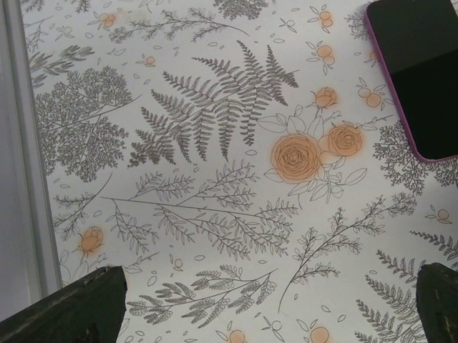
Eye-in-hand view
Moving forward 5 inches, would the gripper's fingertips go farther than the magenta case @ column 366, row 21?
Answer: no
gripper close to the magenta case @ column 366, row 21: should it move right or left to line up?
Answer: right
